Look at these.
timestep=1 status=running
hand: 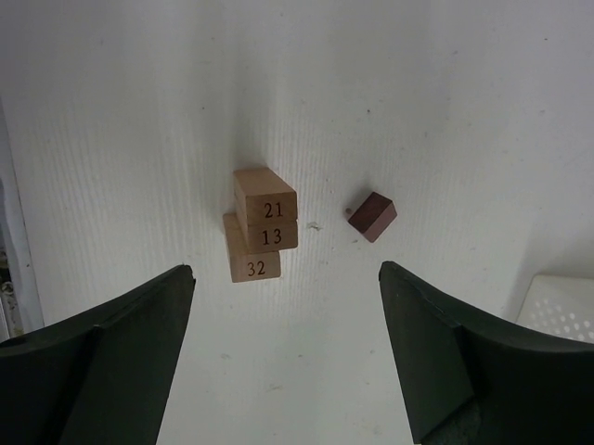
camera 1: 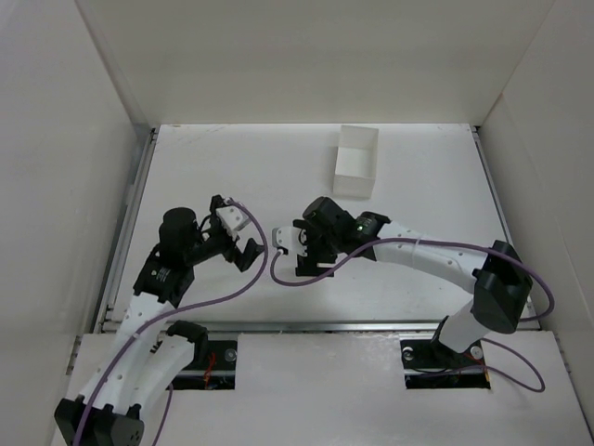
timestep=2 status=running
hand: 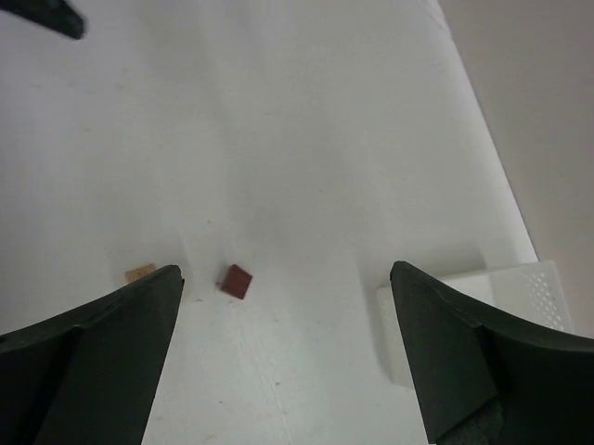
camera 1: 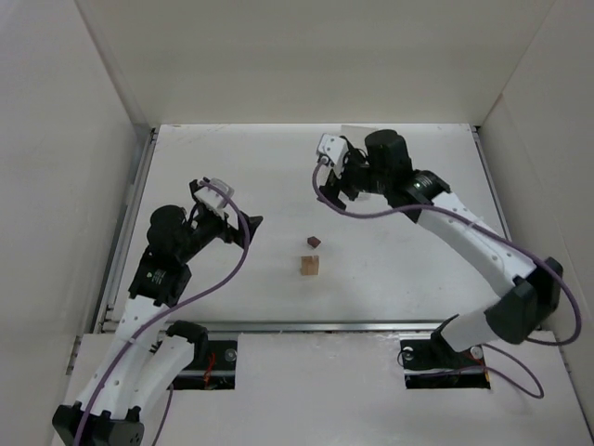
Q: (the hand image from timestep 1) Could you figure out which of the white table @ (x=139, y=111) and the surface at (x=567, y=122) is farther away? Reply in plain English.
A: That's the surface at (x=567, y=122).
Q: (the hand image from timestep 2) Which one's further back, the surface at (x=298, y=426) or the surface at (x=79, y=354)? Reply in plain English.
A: The surface at (x=298, y=426) is further away.
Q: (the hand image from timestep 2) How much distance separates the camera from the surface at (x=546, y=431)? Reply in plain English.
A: Its depth is about 6.1 cm.
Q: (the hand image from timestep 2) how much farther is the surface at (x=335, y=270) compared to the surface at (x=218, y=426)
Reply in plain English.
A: Depth difference is 8.0 cm.
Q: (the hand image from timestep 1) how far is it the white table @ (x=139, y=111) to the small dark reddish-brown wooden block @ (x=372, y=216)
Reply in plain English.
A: About 16.0 cm.
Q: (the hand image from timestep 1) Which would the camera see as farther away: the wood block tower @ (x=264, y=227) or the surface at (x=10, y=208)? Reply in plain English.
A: The more distant is the surface at (x=10, y=208).
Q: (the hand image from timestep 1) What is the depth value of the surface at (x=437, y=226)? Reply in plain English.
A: Somewhere near 29.0 cm.
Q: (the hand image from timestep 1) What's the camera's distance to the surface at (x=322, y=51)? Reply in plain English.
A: Looks like 22.8 cm.
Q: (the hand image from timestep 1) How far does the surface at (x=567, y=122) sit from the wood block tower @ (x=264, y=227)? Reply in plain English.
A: My estimate is 27.3 cm.
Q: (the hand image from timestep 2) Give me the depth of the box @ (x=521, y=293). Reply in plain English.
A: Looks like 48.5 cm.
